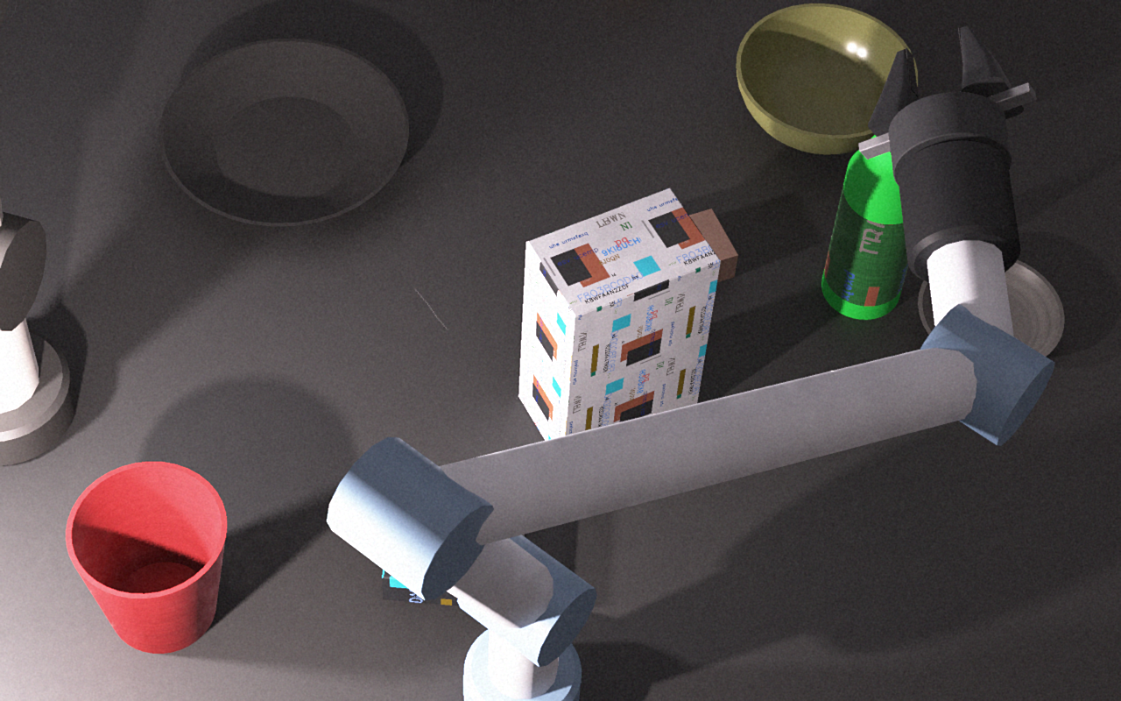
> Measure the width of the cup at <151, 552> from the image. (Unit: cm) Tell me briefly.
The estimated width of the cup at <151, 552> is 9 cm.
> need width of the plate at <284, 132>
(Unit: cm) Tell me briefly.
The estimated width of the plate at <284, 132> is 17 cm.
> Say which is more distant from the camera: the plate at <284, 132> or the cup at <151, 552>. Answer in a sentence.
From the camera's viewpoint, the farther of the plate at <284, 132> and the cup at <151, 552> is the plate.
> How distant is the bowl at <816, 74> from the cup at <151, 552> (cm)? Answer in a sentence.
The distance separating the cup at <151, 552> and the bowl at <816, 74> is roughly 60 cm.
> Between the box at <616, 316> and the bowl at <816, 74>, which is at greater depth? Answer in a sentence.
Of the box at <616, 316> and the bowl at <816, 74>, the one farther from the camera is the bowl.
